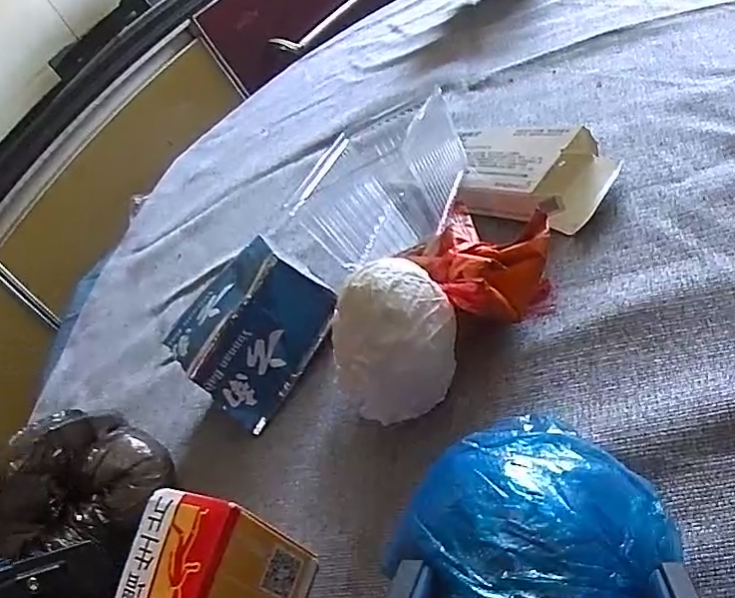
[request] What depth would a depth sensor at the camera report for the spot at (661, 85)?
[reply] about 0.284 m
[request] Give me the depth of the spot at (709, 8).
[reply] about 0.325 m
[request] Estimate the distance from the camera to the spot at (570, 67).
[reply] about 0.346 m
